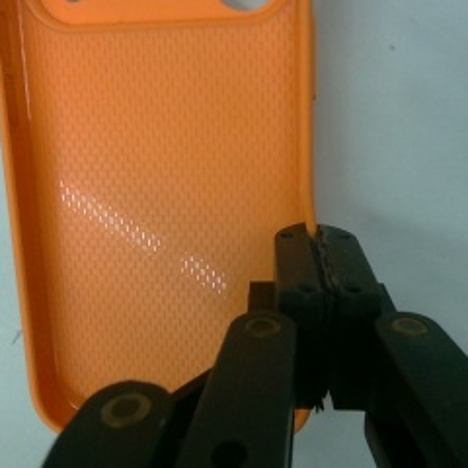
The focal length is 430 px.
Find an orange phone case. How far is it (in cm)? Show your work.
Pixel: (155, 92)
Endpoints: (11, 215), (311, 180)
Size in pixels = √((311 - 11)² + (215 - 180)²) = 302 px
Physical size ≈ 6.4 cm
Depth = focal length · physical size / size in pixels = 430 · 6.4 / 302 = 9.1 cm
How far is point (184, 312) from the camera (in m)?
0.097
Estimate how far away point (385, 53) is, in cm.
11.0
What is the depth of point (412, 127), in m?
0.113
